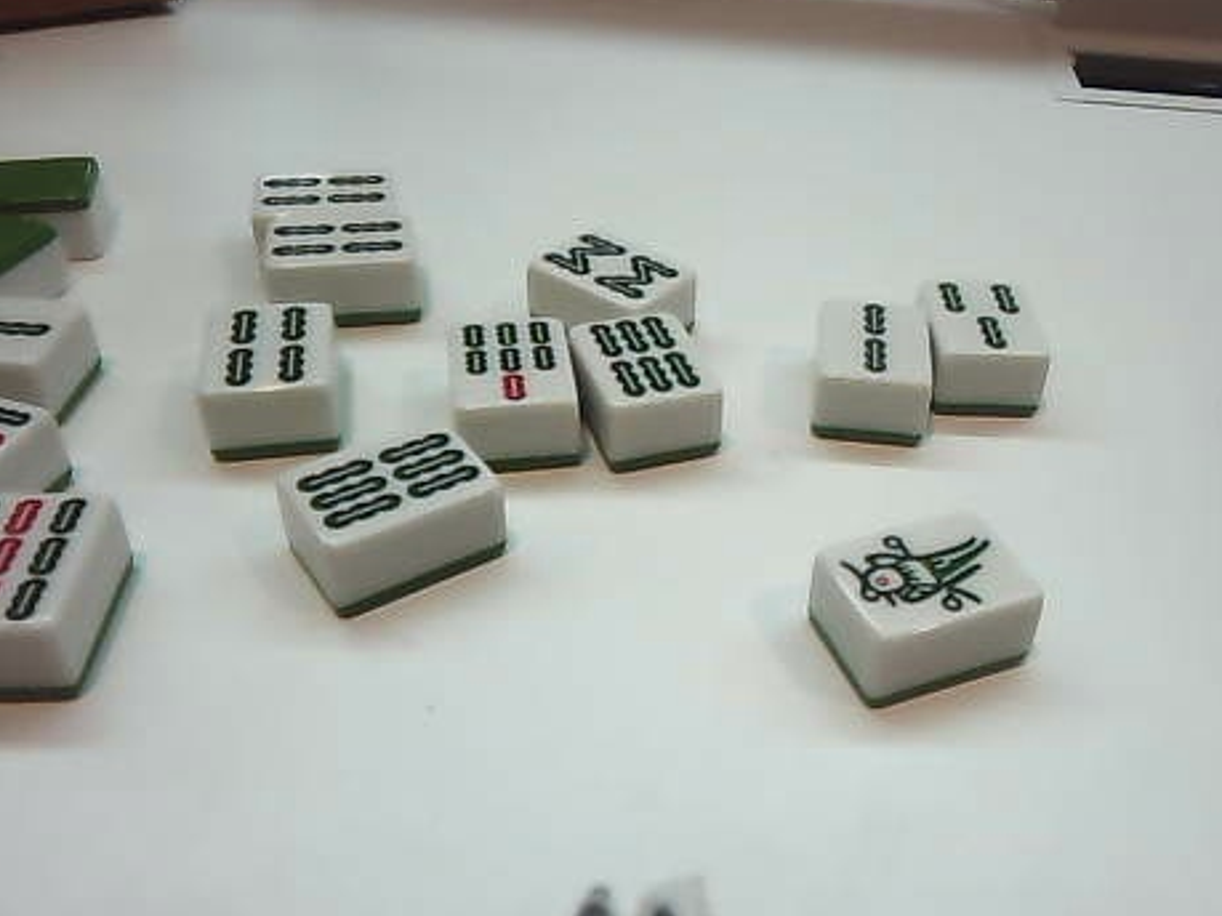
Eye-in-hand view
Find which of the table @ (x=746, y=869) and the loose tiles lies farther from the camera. loose tiles
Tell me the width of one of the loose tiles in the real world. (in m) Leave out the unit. 0.049
